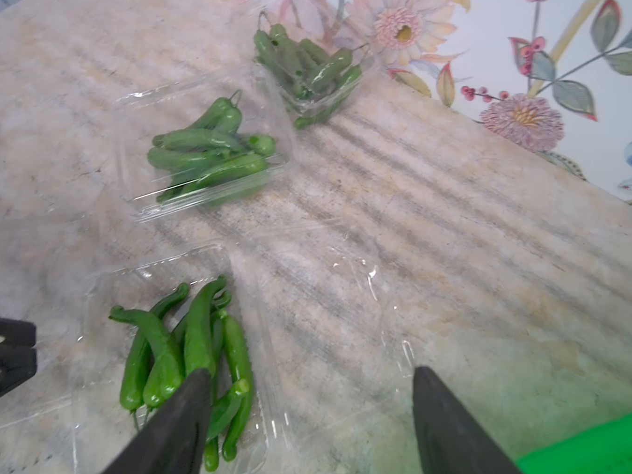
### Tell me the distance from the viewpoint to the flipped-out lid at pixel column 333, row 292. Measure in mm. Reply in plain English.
It's about 325 mm away.

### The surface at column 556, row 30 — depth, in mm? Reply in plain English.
About 295 mm from the camera.

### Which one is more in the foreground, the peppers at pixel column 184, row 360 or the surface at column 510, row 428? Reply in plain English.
The peppers at pixel column 184, row 360 are in front.

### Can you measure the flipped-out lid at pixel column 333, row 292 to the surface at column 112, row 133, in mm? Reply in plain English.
I'd say 314 mm.

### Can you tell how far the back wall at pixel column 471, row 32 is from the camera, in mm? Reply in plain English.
Maybe 335 mm.

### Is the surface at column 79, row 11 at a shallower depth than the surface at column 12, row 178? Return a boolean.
False

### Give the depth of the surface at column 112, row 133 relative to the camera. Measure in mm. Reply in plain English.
Depth: 365 mm.

